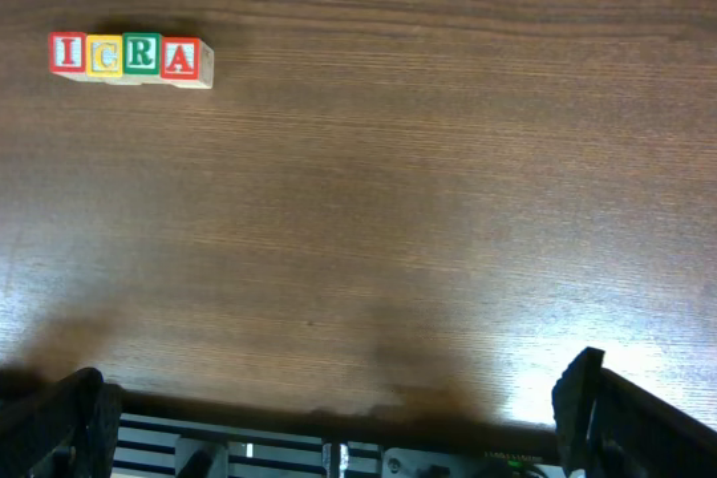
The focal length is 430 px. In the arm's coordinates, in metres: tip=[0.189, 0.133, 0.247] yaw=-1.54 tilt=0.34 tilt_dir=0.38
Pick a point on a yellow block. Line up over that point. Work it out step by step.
Yellow block: at (104, 45)
Spot straight below the gripper: (357, 246)
Gap right in the picture ≈ -0.194 m
Gap up in the picture ≈ 0.153 m
Picture right, in the arm's axes = (cos(yaw), sin(yaw)) = (cos(-1.54), sin(-1.54)) = (0.031, -1.000)
Picture up, in the arm's axes = (-sin(yaw), cos(yaw)) = (1.000, 0.031)
Move = gap right * picture right + gap up * picture up = -0.194 * (0.031, -1.000) + 0.153 * (1.000, 0.031) = (0.147, 0.199) m
New position = tip + move = (0.189, 0.133) + (0.147, 0.199) = (0.336, 0.332) m
Length of the move = sqrt(0.147^2 + 0.199^2) = 0.247 m
Lined up before the move (within 0.02 m)? 0.247 >= 0.02, so no
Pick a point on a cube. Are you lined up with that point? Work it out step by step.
Cube: at (142, 44)
Spot straight below the gripper: (357, 246)
Gap right in the picture ≈ -0.163 m
Gap up in the picture ≈ 0.153 m
Picture right, in the arm's axes = (cos(yaw), sin(yaw)) = (cos(-1.54), sin(-1.54)) = (0.031, -1.000)
Picture up, in the arm's axes = (-sin(yaw), cos(yaw)) = (1.000, 0.031)
Move = gap right * picture right + gap up * picture up = -0.163 * (0.031, -1.000) + 0.153 * (1.000, 0.031) = (0.148, 0.168) m
New position = tip + move = (0.189, 0.133) + (0.148, 0.168) = (0.337, 0.301) m
Length of the move = sqrt(0.148^2 + 0.168^2) = 0.224 m
Lined up (within 0.02 m)? 0.224 >= 0.02, so no
